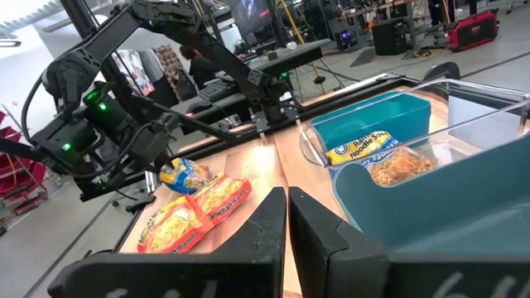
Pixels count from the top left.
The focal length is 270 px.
Query: Along the gripper's forward direction, how far do the fingertips have left to the red-brown Maruchan packet at [219, 198]?
Result: approx. 306 mm
Query: The red-brown Maruchan packet at [219, 198], left or right of the fingertips, and how much?
Result: left 85 mm
